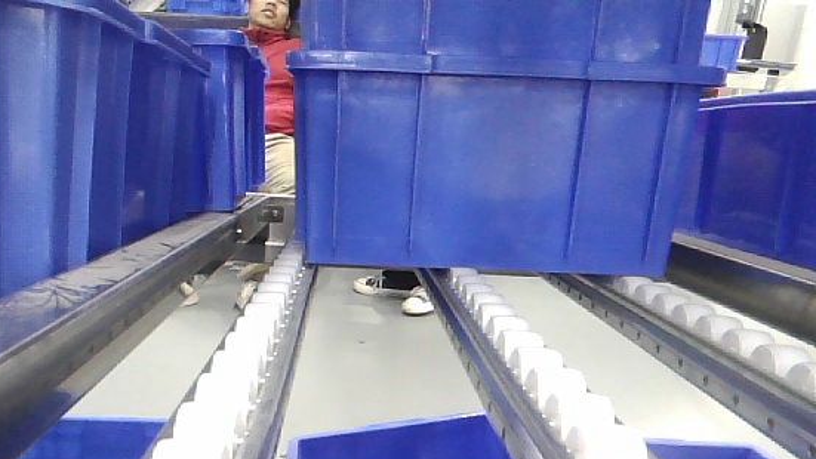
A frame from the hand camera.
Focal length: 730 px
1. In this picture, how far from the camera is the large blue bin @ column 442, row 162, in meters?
0.619
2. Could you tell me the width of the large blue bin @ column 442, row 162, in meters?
0.176
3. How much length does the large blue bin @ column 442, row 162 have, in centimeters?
32.0
